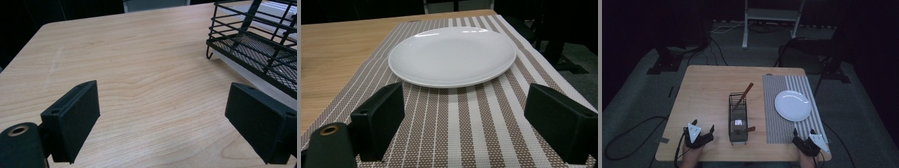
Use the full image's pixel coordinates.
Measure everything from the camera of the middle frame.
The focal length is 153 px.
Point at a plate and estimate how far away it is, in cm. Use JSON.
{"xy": [451, 55], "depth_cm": 25.6}
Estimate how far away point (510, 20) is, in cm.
92.5
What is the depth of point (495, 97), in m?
0.177
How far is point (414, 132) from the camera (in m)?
0.148
